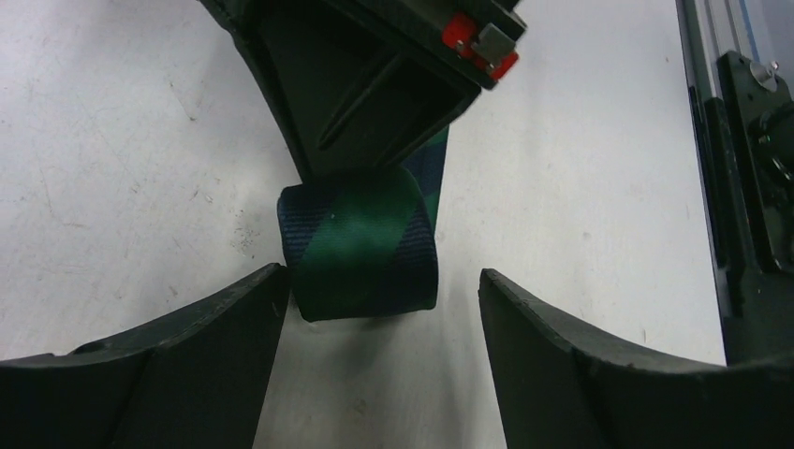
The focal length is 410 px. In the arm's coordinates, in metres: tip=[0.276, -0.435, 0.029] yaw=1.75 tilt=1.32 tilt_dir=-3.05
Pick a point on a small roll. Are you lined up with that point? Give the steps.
Small roll: at (360, 245)
Going straight down, the gripper lands at: (380, 275)
Gap right in the picture ≈ -0.017 m
Gap up in the picture ≈ -0.003 m
Picture right, in the arm's axes = (cos(yaw), sin(yaw)) = (cos(1.75), sin(1.75)) = (-0.178, 0.984)
Picture up, in the arm's axes = (-sin(yaw), cos(yaw)) = (-0.984, -0.178)
Move = gap right · picture right + gap up · picture up = -0.017 · (-0.178, 0.984) + (-0.003) · (-0.984, -0.178) = (0.006, -0.016) m
New position = tip + move = (0.276, -0.435) + (0.006, -0.016) = (0.282, -0.451) m
Distance to move = √(0.006² + (-0.016)²) = 0.017 m
Lined up (within 0.02 m)? 0.017 < 0.02, so yes
